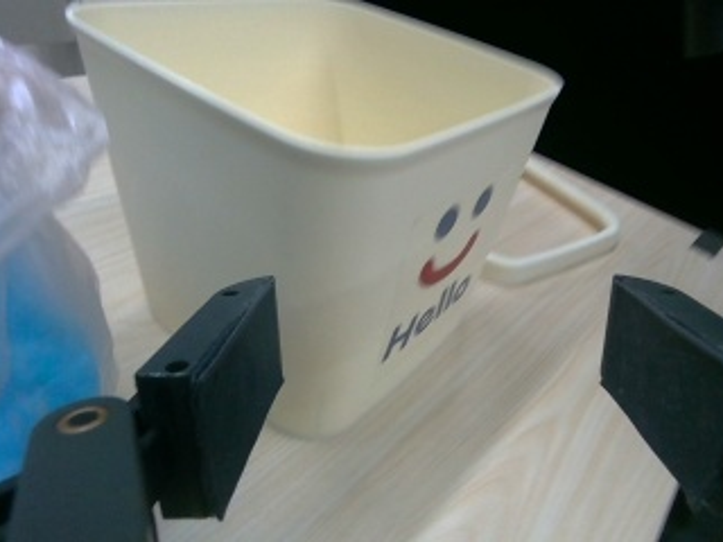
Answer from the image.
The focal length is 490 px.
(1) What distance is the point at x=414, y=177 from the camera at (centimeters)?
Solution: roughly 14.4 cm
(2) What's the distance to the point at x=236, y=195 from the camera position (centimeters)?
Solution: roughly 15.8 cm
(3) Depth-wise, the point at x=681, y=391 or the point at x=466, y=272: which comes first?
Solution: the point at x=681, y=391
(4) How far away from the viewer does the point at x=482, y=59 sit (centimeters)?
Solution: roughly 23.3 cm
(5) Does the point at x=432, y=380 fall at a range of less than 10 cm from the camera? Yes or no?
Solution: no
